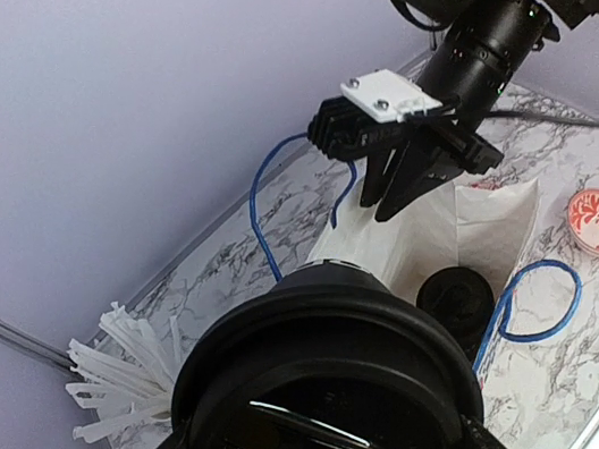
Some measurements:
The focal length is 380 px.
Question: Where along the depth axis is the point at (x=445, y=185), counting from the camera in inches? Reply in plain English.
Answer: Approximately 12.2 in.

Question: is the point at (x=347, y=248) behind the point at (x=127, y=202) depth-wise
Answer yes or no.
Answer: No.

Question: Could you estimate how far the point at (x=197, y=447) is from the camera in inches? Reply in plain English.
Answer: It's about 3.0 in away.

